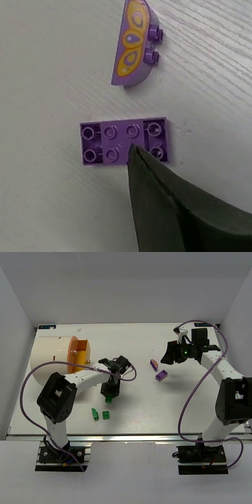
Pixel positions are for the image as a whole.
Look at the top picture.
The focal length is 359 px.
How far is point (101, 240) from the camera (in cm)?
28.0
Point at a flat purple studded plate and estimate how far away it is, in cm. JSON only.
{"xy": [121, 142], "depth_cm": 25.4}
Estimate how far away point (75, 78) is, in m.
0.286
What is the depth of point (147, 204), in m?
0.117
